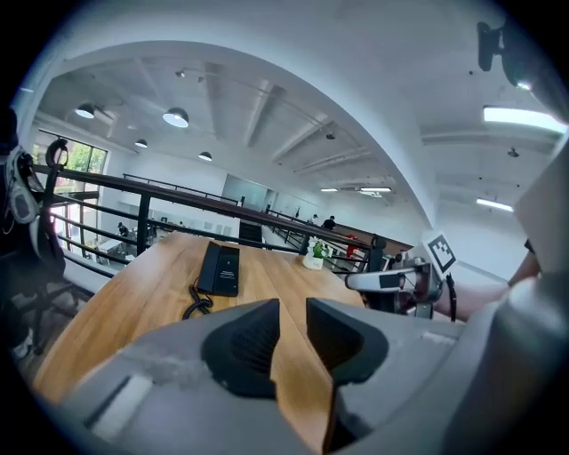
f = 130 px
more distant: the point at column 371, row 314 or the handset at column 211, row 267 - the handset at column 211, row 267
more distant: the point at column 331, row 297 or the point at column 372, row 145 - the point at column 372, row 145
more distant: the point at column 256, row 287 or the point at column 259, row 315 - the point at column 256, row 287
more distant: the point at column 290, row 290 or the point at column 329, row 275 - the point at column 329, row 275
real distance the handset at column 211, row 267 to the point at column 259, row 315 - 365 mm
